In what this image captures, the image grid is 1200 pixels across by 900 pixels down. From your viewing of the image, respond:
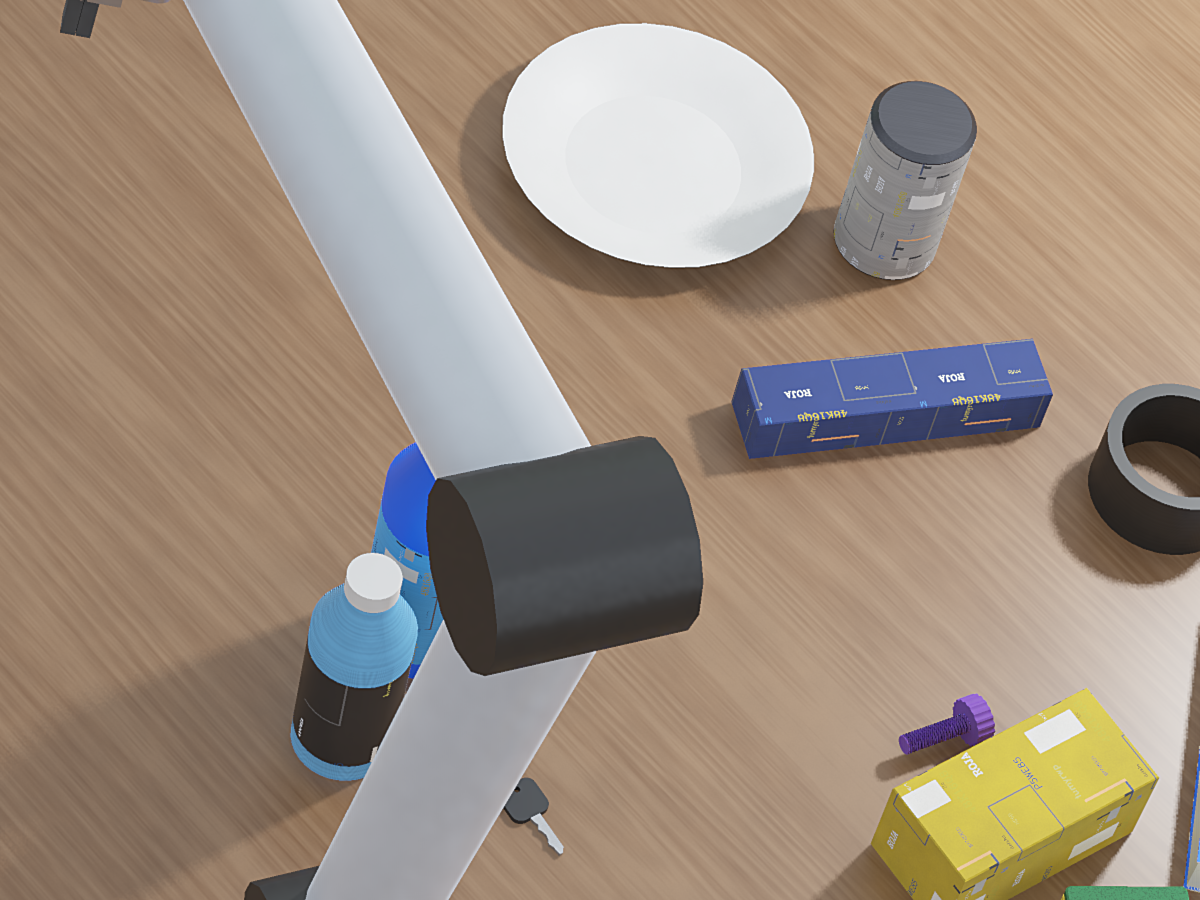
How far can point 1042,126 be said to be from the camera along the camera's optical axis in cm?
278.3

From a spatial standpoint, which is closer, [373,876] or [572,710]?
[373,876]

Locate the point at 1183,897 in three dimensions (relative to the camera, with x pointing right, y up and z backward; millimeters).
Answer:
(328, -251, -2413)

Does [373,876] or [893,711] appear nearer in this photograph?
[373,876]

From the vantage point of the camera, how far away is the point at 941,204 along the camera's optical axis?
8.632 ft

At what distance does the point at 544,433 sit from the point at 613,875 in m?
0.732

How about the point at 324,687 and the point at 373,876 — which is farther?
the point at 324,687

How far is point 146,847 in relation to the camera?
2.366m

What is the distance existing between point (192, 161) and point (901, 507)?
0.488 metres

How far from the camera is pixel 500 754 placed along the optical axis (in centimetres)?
182.1

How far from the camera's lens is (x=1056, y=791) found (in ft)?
7.897

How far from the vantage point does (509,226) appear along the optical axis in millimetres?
2664

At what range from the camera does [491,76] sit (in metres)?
2.734

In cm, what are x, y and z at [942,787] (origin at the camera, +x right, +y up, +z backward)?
(19.1, -18.8, -239.7)

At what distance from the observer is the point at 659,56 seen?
274.5cm

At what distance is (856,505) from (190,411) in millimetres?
402

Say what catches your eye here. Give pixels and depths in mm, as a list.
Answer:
- box (891, 398): 2586 mm
- bottle (354, 670): 2320 mm

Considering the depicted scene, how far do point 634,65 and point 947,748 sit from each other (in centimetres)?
52.2
